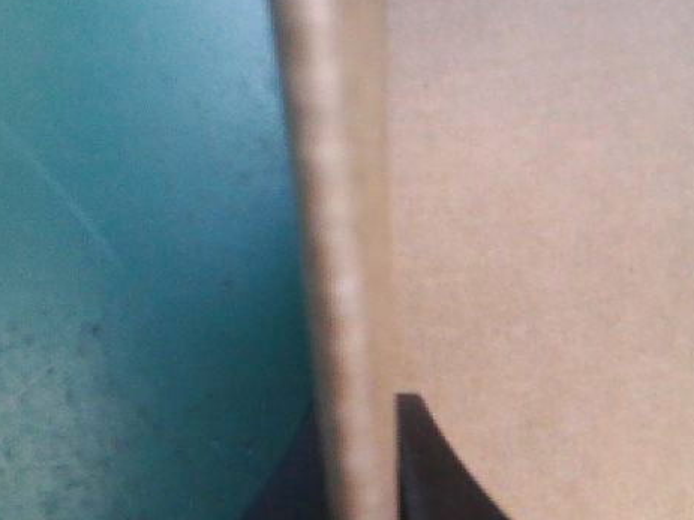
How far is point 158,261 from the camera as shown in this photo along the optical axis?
0.21m

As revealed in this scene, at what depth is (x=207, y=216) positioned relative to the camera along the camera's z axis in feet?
0.70

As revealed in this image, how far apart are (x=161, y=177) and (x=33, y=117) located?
0.04 metres

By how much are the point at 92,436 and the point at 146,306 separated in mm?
41

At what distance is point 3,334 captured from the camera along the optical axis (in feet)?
0.70

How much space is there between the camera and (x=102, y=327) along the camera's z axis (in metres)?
0.21

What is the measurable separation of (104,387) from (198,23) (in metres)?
0.11

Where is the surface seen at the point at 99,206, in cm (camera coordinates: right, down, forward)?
(-7.0, -1.5, 21.3)

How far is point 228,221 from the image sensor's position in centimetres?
21.4

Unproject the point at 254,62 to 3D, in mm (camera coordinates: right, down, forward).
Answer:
(-26, -57, 212)

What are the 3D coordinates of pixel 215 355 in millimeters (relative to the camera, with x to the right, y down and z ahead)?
(-38, 28, 217)

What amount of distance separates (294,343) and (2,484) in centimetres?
9.2

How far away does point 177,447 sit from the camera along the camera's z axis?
21.8 centimetres

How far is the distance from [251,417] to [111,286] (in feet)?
0.18

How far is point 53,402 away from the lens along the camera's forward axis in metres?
0.21

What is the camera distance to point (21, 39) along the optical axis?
0.21m

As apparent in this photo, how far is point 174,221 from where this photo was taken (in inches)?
8.41

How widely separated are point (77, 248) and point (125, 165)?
2.7 cm
